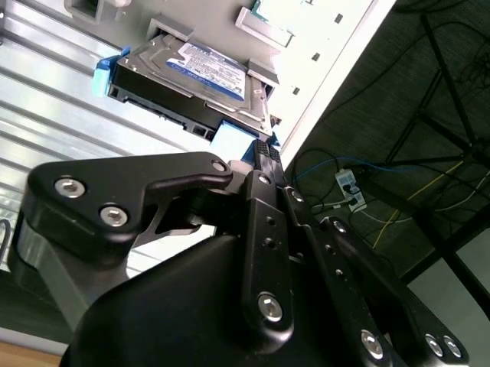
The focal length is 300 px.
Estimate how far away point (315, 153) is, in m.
1.289
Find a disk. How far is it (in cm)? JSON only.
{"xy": [192, 69], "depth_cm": 21.6}
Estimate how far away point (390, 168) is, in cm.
123.7
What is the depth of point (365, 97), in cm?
115.9
